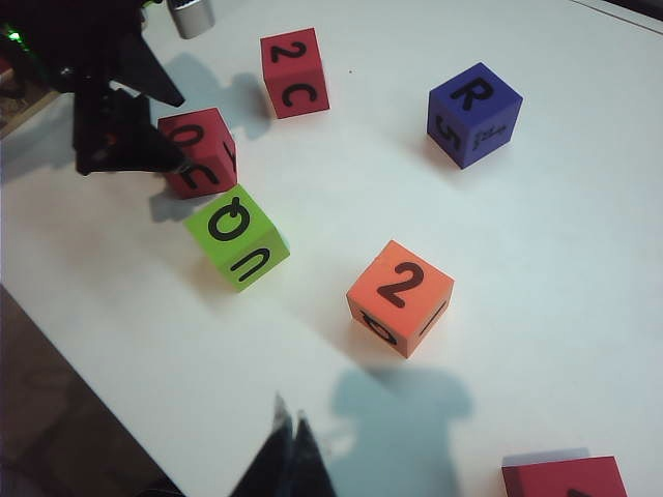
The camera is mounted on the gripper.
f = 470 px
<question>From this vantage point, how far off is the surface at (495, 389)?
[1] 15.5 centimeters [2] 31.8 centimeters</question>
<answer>2</answer>
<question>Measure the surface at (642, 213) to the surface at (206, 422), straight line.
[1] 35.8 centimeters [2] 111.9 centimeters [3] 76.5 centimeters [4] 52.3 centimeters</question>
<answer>1</answer>
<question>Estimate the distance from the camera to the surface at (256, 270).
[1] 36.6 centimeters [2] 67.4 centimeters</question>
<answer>1</answer>
